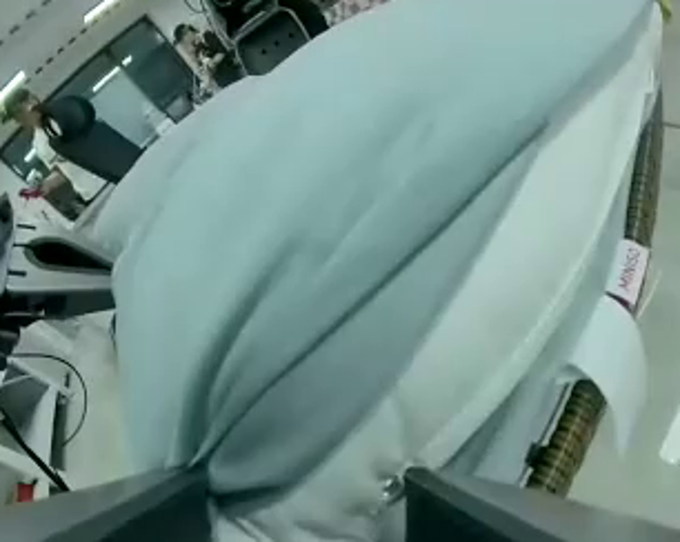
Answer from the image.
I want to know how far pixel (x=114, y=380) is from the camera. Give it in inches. 76.8in
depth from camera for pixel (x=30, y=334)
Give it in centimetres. 225.0cm
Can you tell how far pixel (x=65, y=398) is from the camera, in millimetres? 2026mm
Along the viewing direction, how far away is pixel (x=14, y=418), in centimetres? 178.1cm
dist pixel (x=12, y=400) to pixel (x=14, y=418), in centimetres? 16.9cm
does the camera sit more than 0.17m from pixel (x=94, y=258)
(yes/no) Yes
